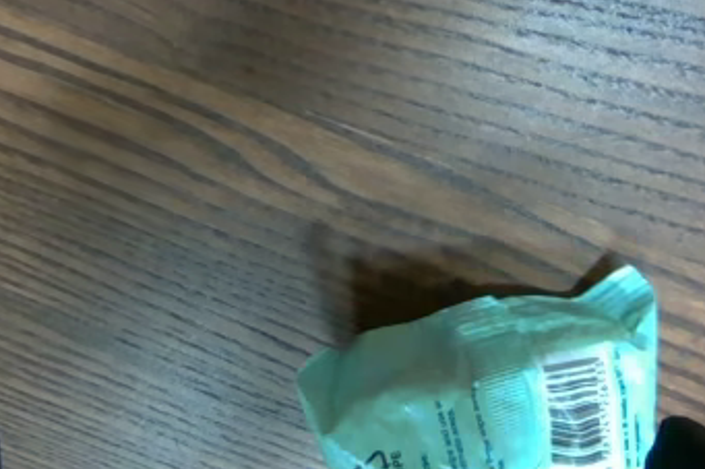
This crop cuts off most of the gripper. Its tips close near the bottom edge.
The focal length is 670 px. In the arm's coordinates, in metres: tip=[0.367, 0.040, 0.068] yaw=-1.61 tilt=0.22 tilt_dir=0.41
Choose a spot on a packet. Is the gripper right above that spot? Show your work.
Packet: at (482, 405)
Spot straight below the gripper: (335, 269)
Error right in the image ≈ 0.035 m
Error up in the image ≈ -0.024 m
Image right, in the arm's axes = (cos(yaw), sin(yaw)) = (cos(-1.61), sin(-1.61)) = (-0.039, -0.999)
Image up, in the arm's axes = (-sin(yaw), cos(yaw)) = (0.999, -0.039)
Move = error right × image right + error up × image up = 0.035 × (-0.039, -0.999) + (-0.024) × (0.999, -0.039) = (-0.025, -0.034) m
Target = tip + move = (0.367, 0.040) + (-0.025, -0.034) = (0.342, 0.006) m
Length of the move = √((-0.025)² + (-0.034)²) = 0.042 m
Lined up (within 0.02 m)? 0.042 ≥ 0.02, so no
